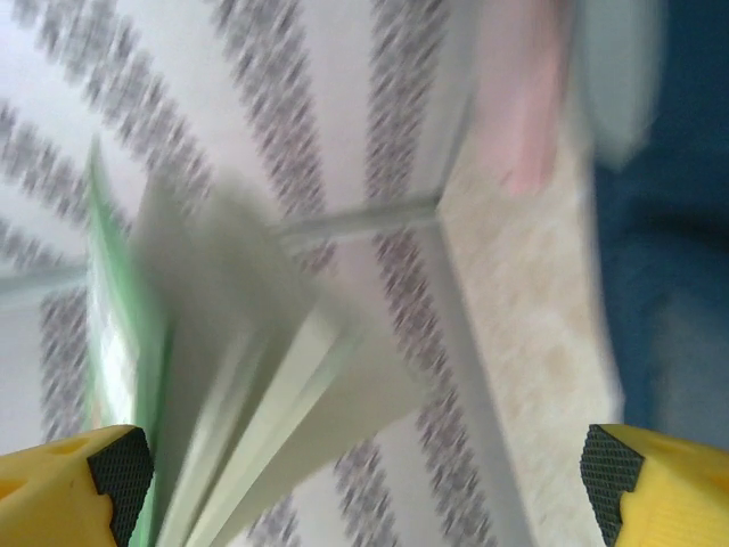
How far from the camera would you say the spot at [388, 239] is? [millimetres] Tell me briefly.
The distance between the lens and the spot at [388, 239] is 742 millimetres.
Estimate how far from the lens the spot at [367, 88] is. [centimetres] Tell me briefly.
Relative to the camera, the spot at [367, 88] sits at a depth of 46.4 centimetres.
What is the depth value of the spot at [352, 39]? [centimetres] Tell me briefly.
The range from the camera to the spot at [352, 39] is 39.8 centimetres.
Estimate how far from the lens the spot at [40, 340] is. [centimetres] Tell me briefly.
The camera sees the spot at [40, 340] at a depth of 68.0 centimetres.
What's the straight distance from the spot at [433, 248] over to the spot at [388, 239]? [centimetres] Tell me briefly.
Going straight from the spot at [433, 248] to the spot at [388, 239] covers 7.4 centimetres.
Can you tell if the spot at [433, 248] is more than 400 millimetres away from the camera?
yes
